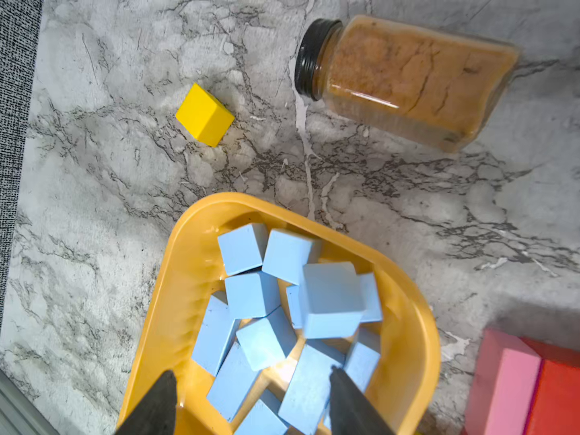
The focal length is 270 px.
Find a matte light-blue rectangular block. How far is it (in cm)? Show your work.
Pixel: (235, 379)
Edge pixels: (218, 374), (249, 390)
Size in the image = sqrt((249 - 218)^2 + (390 - 374)^2) = 35 px
Real size: about 2.9 cm
Depth = focal length * real size / size in the image = 270 * 2.9 / 35 = 22.4 cm
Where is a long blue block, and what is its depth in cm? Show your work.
Pixel: (267, 337)
Edge pixels: (257, 319), (278, 361)
Size in the image = sqrt((278 - 257)^2 + (361 - 319)^2) = 47 px
Real size: about 3.2 cm
Depth = focal length * real size / size in the image = 270 * 3.2 / 47 = 18.4 cm
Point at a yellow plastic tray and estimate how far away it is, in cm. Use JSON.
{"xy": [192, 274], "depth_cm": 21.0}
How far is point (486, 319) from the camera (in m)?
0.168
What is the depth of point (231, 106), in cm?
24.0
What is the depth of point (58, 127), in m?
0.345
